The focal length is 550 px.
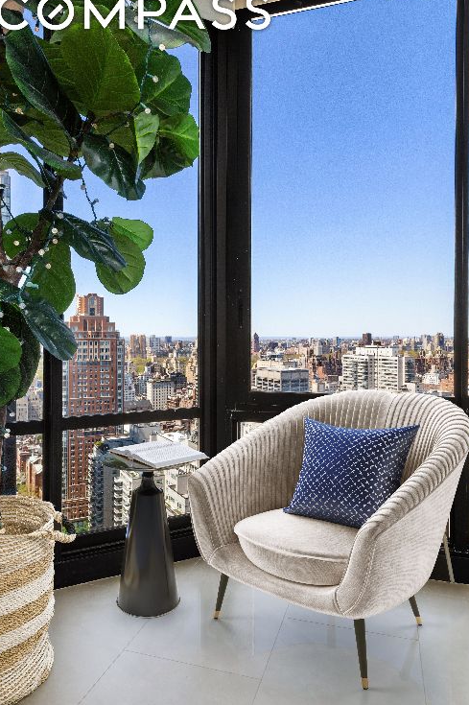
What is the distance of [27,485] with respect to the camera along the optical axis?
7.62 ft

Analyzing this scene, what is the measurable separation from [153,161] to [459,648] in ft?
6.56

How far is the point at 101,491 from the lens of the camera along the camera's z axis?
2546 mm

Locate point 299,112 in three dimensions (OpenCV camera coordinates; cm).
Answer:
(32, -119, 273)

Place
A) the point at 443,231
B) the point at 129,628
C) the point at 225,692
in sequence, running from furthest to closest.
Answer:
1. the point at 443,231
2. the point at 129,628
3. the point at 225,692

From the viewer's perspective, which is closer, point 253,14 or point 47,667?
point 47,667

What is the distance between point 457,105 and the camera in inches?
96.8

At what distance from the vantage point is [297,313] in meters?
2.76

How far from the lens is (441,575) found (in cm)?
245

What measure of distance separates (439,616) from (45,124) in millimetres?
2240

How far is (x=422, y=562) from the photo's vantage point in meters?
1.75

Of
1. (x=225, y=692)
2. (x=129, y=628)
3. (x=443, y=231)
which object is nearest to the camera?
(x=225, y=692)

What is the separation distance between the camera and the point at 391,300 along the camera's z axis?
102 inches

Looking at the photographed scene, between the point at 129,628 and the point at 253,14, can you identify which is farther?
the point at 253,14

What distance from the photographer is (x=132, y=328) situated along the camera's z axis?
2648 mm

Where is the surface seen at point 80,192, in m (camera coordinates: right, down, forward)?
(-0.70, -0.72, 2.47)

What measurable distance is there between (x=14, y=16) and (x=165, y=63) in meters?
0.43

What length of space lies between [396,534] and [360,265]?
1.43 metres

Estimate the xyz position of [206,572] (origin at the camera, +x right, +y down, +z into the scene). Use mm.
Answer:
(-128, 1009, 2510)

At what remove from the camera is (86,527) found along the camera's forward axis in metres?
2.50

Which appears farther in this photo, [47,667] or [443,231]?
[443,231]

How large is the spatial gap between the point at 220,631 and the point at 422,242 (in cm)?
187

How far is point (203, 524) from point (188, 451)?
0.37 meters
